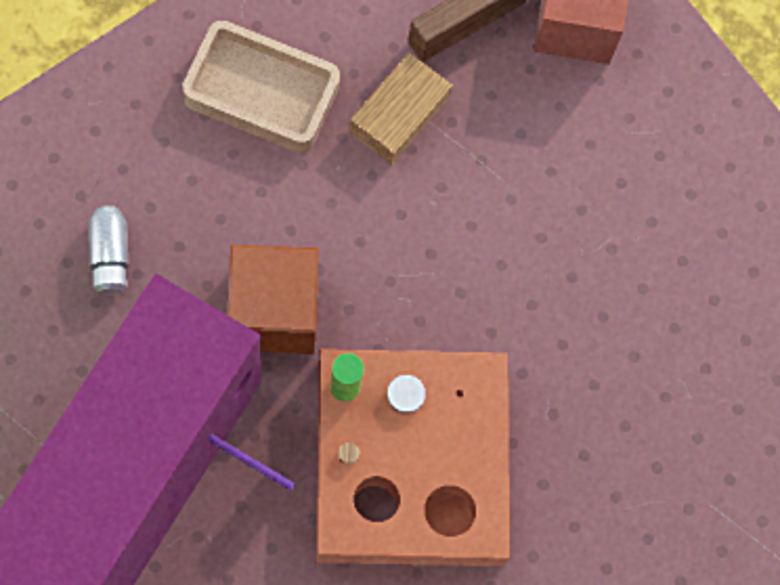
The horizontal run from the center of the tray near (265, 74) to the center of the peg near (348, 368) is 177 mm.
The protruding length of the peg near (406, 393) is 7 mm.
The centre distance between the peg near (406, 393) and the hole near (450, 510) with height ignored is 63 mm.
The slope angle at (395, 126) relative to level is 1°.
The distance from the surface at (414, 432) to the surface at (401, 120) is 172 mm.
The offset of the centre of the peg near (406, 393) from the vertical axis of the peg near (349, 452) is 42 mm.
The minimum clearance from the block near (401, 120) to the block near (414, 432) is 110 mm.
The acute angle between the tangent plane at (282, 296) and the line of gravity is 90°.
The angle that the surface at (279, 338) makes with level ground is 88°.
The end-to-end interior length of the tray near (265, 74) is 67 mm.
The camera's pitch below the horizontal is 73°.
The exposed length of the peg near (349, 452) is 6 mm.
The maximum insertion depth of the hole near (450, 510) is 21 mm.
